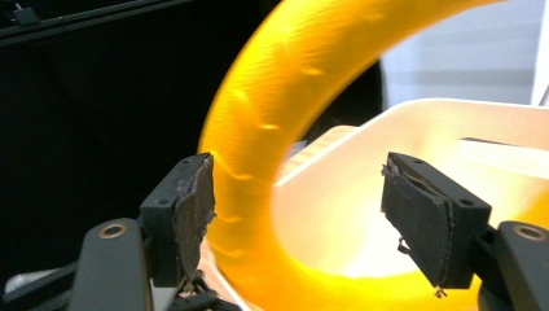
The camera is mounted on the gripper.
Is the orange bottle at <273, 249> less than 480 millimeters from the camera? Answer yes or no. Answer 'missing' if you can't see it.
missing
